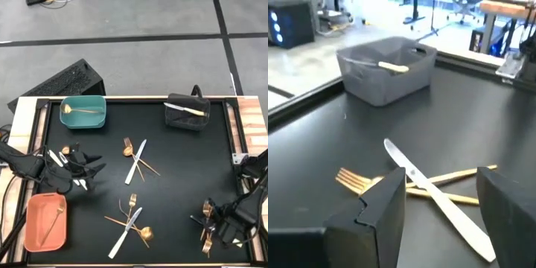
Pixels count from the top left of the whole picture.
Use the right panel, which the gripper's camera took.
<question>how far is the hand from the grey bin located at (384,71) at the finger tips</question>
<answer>370mm</answer>
